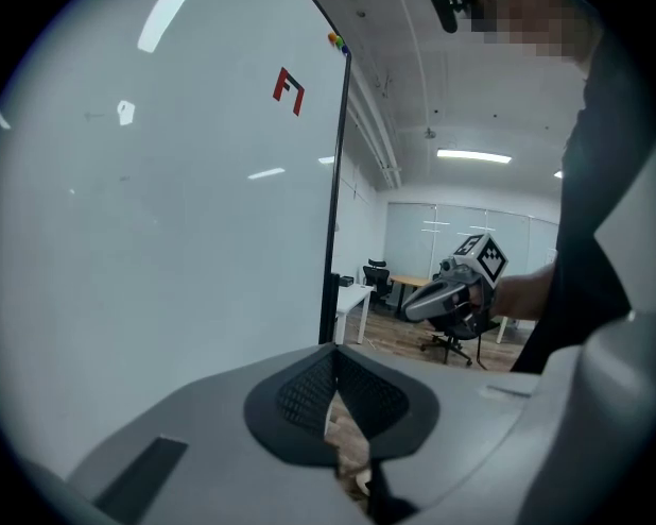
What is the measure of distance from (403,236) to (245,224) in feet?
11.458

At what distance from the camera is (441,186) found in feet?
9.298

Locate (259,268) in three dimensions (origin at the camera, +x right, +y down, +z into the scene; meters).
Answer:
(-0.072, 0.006, 0.161)

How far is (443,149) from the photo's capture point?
6.188ft

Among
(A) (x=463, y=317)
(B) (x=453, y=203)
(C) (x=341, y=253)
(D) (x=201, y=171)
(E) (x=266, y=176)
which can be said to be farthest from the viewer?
(B) (x=453, y=203)

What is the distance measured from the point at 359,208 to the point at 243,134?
2.791 meters

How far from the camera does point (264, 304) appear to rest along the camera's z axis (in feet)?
0.565

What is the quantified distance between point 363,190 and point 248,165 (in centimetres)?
304.5

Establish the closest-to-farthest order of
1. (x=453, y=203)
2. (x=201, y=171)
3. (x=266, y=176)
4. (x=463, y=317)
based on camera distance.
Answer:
1. (x=201, y=171)
2. (x=266, y=176)
3. (x=463, y=317)
4. (x=453, y=203)

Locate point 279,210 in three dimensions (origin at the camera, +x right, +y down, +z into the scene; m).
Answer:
(-0.055, -0.059, 0.174)

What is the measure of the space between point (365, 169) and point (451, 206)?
1.944m

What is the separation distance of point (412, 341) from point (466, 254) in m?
2.271

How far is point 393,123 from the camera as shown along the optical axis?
2.032 metres

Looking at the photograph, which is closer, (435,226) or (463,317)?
(463,317)

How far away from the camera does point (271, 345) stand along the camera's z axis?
0.609 ft

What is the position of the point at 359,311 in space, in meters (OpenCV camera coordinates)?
(0.557, 0.880, 2.753)

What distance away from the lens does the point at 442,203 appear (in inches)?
111.72

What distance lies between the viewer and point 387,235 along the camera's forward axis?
3.308 m

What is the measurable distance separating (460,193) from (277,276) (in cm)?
401.8

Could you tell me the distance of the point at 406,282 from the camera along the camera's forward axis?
266.8 cm

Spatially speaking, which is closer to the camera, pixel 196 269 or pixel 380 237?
pixel 196 269

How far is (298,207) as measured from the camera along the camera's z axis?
202mm

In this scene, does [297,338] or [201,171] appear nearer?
[201,171]
